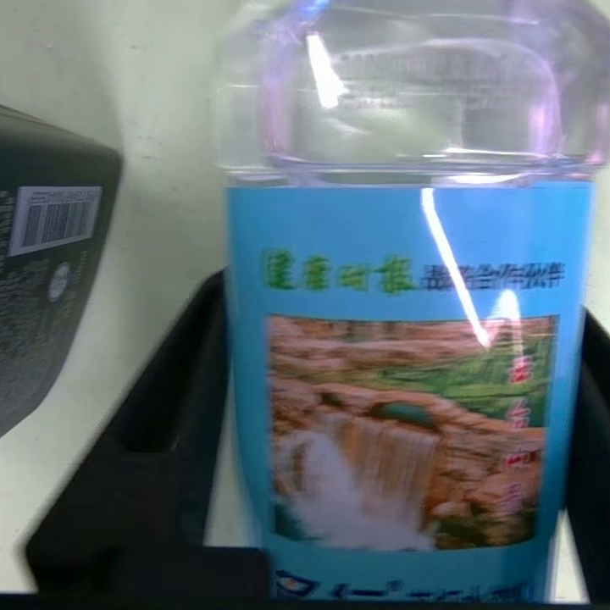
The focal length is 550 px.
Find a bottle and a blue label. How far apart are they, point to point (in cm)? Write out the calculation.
Bottle: pixel (457, 200), depth: about 7.0 cm
Blue label: pixel (409, 286), depth: about 7.2 cm
Gap across the image: about 1.2 cm
Depth gap = 7.2 - 7.0 = 0.2 cm
Distance = sqrt(gap across the image^2 + depth gap^2) = sqrt(1.2^2 + 0.2^2) = 1.2 cm
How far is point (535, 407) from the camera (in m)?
0.078
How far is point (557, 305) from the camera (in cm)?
7.6
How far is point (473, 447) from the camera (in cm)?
7.7
